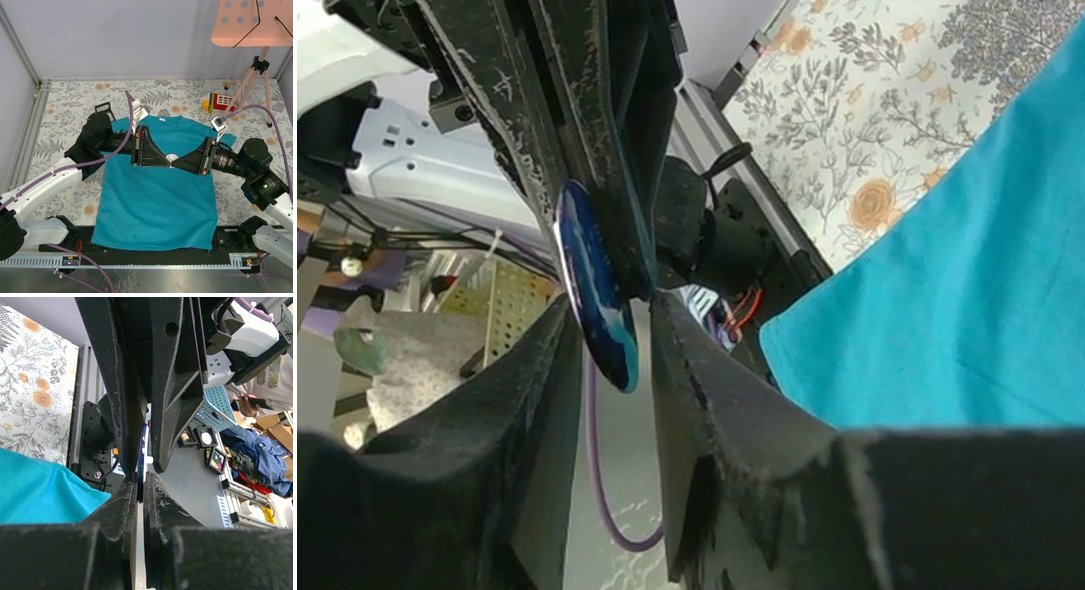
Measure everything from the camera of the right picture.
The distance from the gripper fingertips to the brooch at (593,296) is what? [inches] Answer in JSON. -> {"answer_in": 0.8}
